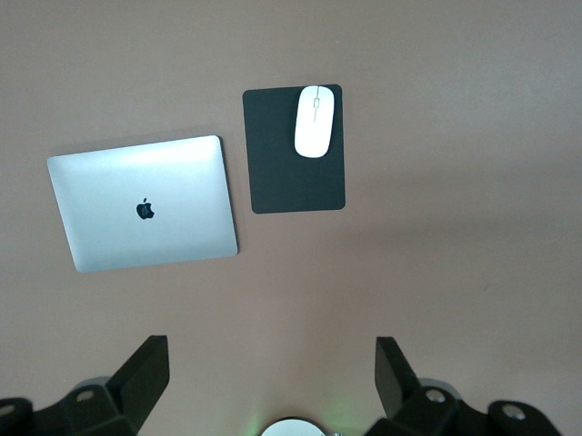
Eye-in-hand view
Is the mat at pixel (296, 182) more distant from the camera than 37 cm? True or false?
true
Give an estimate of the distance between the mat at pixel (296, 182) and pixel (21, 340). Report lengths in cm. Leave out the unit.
61.8
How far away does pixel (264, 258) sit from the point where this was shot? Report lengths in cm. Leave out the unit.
64.2
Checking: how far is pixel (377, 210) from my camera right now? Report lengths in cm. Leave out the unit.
62.0
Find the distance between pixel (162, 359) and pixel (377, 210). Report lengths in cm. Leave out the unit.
52.2
